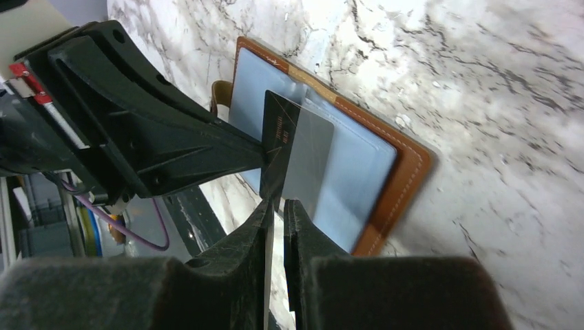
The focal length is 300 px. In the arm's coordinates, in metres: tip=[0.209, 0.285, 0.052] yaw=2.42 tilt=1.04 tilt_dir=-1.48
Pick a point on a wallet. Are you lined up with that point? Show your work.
Wallet: at (359, 166)
Going straight down, the gripper lands at: (328, 189)
Offset right in the image ≈ 0.020 m
Offset up in the image ≈ 0.017 m
Image right, in the arm's axes = (cos(yaw), sin(yaw)) = (cos(2.42), sin(2.42)) = (-0.751, 0.661)
Image up, in the arm's axes = (-sin(yaw), cos(yaw)) = (-0.661, -0.751)
Move = offset right × image right + offset up × image up = 0.020 × (-0.751, 0.661) + 0.017 × (-0.661, -0.751) = (-0.026, 0.000) m
New position = tip + move = (0.209, 0.285) + (-0.026, 0.000) = (0.183, 0.285) m
Distance to move = √((-0.026)² + 0.000²) = 0.026 m
Lined up (within 0.02 m)? 0.026 ≥ 0.02, so no
